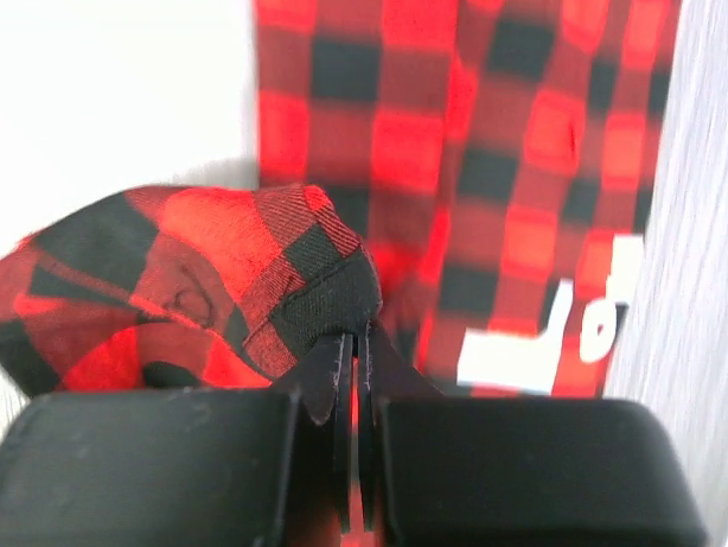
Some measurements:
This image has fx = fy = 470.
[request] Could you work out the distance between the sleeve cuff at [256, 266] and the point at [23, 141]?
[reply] 7.1 inches
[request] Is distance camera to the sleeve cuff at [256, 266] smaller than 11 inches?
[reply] yes
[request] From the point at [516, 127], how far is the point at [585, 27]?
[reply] 2.8 inches
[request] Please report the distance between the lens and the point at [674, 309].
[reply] 14.3 inches
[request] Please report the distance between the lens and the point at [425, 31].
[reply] 9.7 inches
